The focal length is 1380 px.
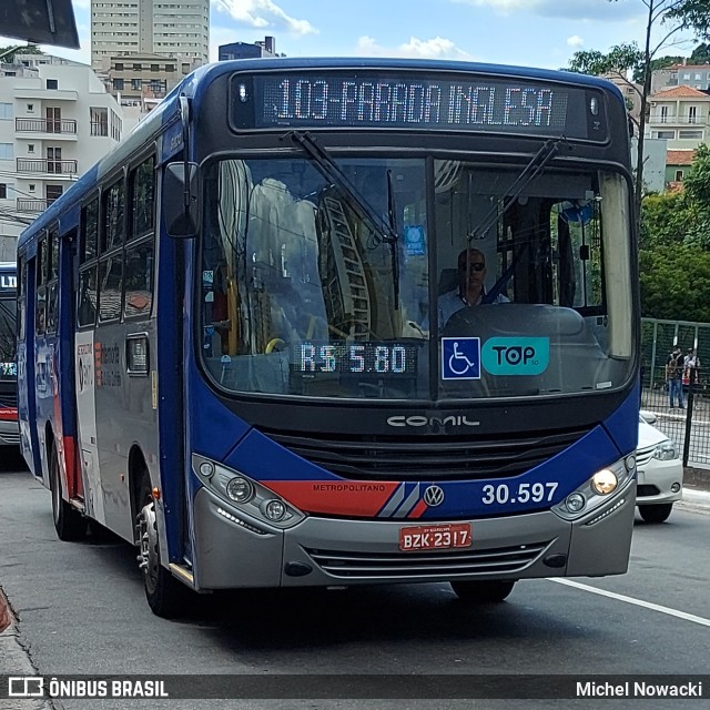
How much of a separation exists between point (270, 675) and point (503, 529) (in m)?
1.49

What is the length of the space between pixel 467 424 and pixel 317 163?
1.65 m

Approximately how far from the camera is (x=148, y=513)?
29.0ft

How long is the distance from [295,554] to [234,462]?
23.3 inches

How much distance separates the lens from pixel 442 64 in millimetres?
7926

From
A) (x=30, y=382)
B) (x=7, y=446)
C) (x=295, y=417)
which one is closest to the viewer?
(x=295, y=417)

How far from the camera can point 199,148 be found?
761 centimetres

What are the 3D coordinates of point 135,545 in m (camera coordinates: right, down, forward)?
(-1.52, 1.32, 9.57)

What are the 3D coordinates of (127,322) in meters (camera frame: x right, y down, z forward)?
(-1.56, -0.22, 9.43)

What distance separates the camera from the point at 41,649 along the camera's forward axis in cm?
812

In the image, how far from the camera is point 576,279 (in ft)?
26.2

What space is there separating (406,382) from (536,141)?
161 centimetres

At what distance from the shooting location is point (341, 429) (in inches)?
293

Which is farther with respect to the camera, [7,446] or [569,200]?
[7,446]

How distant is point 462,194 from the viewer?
771cm

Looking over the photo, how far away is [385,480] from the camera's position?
743 cm

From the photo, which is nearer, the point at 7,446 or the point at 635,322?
the point at 635,322

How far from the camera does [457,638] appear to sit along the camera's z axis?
8305 millimetres

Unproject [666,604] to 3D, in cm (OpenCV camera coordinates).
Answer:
(219, 175, 970)

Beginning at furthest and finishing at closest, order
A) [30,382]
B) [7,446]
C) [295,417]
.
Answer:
[7,446] → [30,382] → [295,417]

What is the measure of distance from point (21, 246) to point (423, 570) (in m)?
10.8

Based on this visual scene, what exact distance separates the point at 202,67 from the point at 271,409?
1935 millimetres
